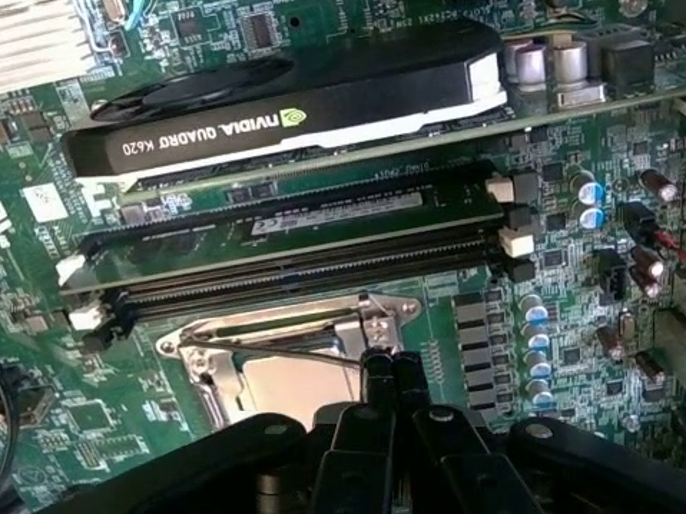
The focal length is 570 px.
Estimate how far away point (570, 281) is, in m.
0.21
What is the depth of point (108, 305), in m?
0.19
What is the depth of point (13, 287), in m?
0.21
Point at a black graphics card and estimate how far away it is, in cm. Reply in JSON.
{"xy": [350, 92], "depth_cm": 10.6}
